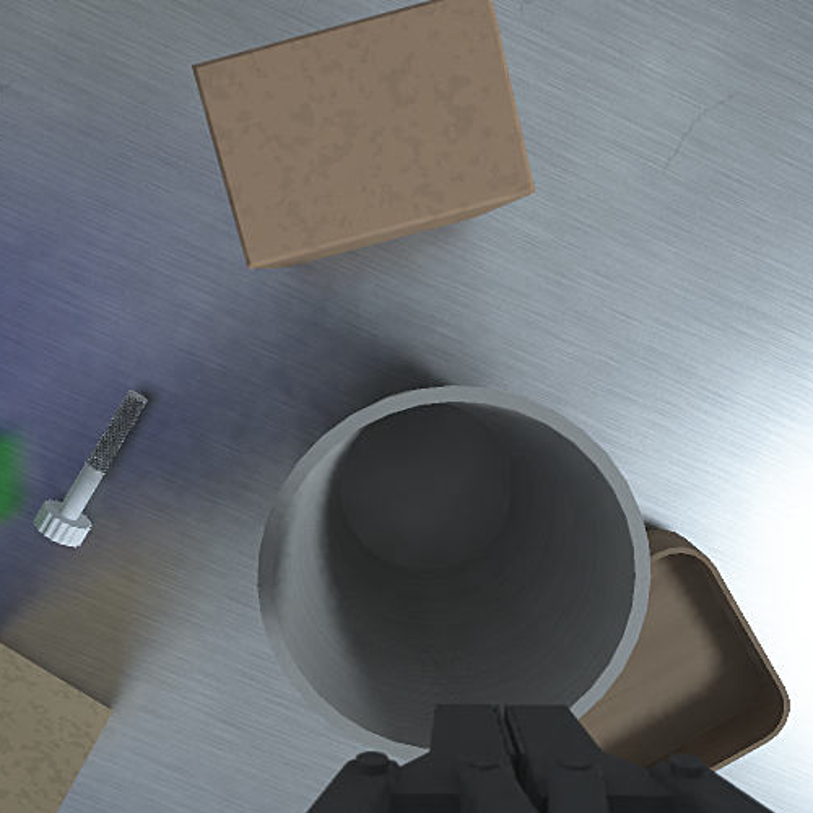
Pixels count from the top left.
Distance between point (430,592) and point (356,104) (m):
0.14
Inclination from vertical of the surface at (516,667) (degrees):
8
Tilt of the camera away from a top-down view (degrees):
8
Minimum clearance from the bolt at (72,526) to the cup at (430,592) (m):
0.05
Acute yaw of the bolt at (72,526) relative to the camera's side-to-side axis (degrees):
58
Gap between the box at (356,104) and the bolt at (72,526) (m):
0.05
